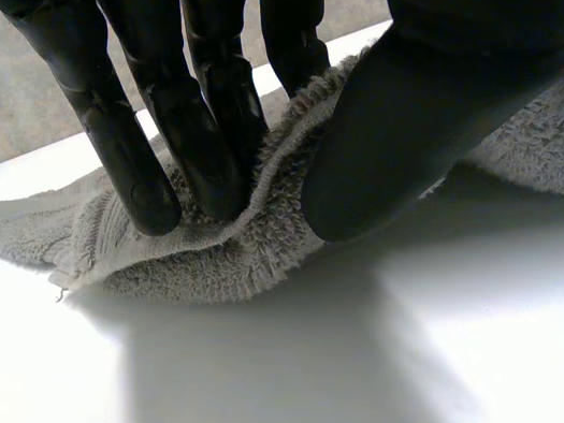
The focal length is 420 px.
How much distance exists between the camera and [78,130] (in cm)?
63.6

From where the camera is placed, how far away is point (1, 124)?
1.978 feet

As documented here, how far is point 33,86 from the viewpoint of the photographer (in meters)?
0.597

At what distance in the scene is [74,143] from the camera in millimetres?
589

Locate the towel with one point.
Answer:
[200, 262]

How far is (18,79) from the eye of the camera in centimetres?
58.8

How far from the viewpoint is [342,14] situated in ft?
2.236

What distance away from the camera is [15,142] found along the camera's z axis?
0.617 m

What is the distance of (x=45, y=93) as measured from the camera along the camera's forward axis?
605mm

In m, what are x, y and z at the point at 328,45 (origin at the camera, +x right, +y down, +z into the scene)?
(0.072, -0.261, 0.670)
